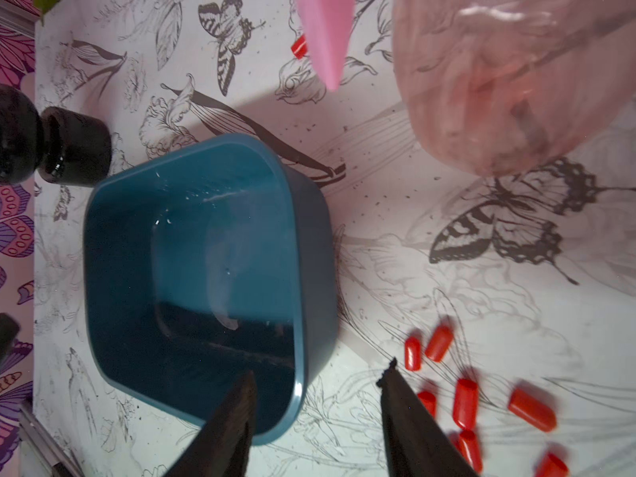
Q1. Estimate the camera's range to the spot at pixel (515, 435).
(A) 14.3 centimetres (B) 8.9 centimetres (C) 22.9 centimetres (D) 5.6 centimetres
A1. (A) 14.3 centimetres

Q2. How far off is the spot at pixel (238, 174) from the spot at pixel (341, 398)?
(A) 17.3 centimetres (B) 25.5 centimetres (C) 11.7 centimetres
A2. (A) 17.3 centimetres

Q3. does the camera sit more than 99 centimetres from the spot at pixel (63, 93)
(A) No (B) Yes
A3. (A) No

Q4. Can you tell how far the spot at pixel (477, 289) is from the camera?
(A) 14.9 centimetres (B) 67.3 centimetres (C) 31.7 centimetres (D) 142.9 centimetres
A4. (A) 14.9 centimetres

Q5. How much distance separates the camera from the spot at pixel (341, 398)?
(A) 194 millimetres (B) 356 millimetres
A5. (A) 194 millimetres

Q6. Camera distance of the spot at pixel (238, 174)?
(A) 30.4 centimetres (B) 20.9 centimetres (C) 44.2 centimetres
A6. (B) 20.9 centimetres

